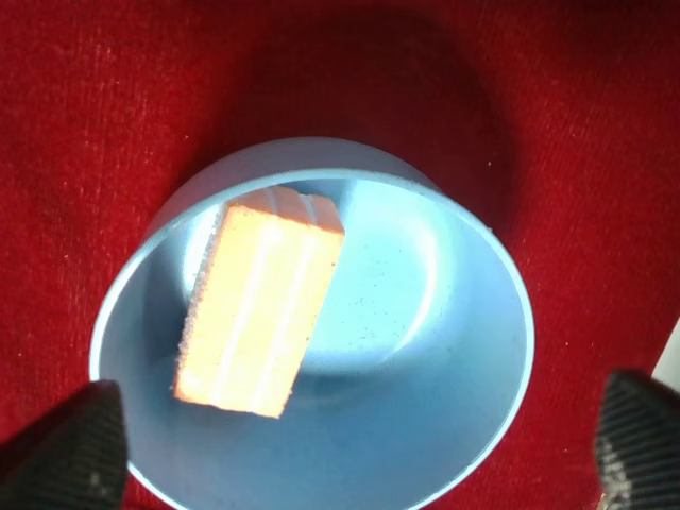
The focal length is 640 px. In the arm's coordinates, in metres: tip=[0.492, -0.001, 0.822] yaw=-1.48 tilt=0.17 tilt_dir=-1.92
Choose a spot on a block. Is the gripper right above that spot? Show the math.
Block: pixel (260, 303)
Going straight down, the gripper lands at: (321, 262)
Error right in the picture ≈ -0.018 m
Error up in the picture ≈ -0.011 m
Picture right, in the arm's axes = (cos(yaw), sin(yaw)) = (cos(-1.48), sin(-1.48)) = (0.091, -0.996)
Picture up, in the arm's axes = (-sin(yaw), cos(yaw)) = (0.996, 0.091)
Move = error right × picture right + error up × picture up = -0.018 × (0.091, -0.996) + (-0.011) × (0.996, 0.091) = (-0.013, 0.017) m
New position = tip + move = (0.492, -0.001) + (-0.013, 0.017) = (0.479, 0.016) m
Distance to move = √((-0.013)² + 0.017²) = 0.021 m
Lined up (within 0.02 m)? 0.021 ≥ 0.02, so no
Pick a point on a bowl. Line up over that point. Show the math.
Bowl: pixel (499, 320)
Going straight down, the gripper lands at: (321, 262)
Error right in the picture ≈ 0.050 m
Error up in the picture ≈ -0.018 m
Picture right, in the arm's axes = (cos(yaw), sin(yaw)) = (cos(-1.48), sin(-1.48)) = (0.091, -0.996)
Picture up, in the arm's axes = (-sin(yaw), cos(yaw)) = (0.996, 0.091)
Move = error right × picture right + error up × picture up = 0.050 × (0.091, -0.996) + (-0.018) × (0.996, 0.091) = (-0.013, -0.051) m
New position = tip + move = (0.492, -0.001) + (-0.013, -0.051) = (0.479, -0.052) m
Distance to move = √((-0.013)² + (-0.051)²) = 0.053 m
Lined up already (within 0.02 m)? 0.053 ≥ 0.02, so no
